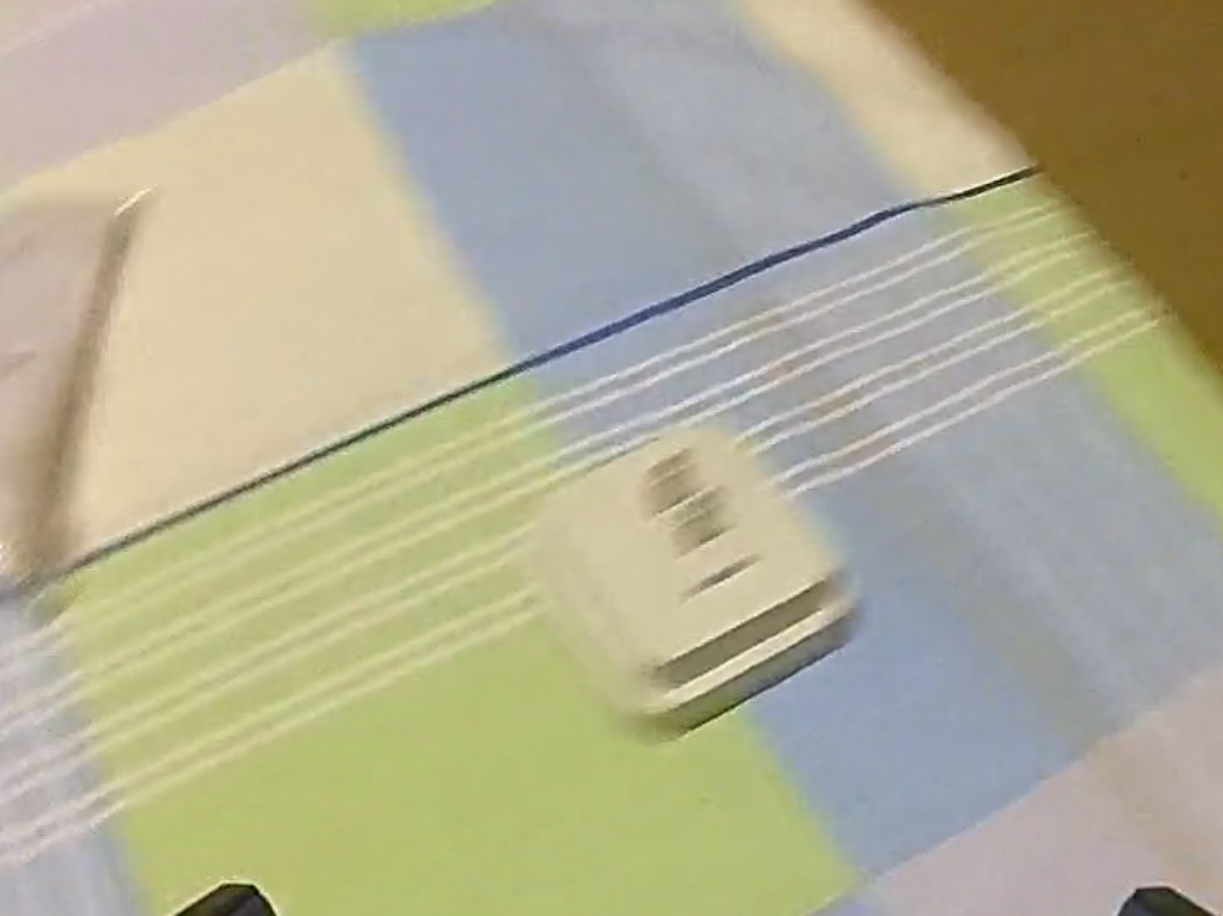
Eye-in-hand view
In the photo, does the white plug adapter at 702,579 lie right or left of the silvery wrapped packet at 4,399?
right

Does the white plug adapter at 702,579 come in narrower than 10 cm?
yes

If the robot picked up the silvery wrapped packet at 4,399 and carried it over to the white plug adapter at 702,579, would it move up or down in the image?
down

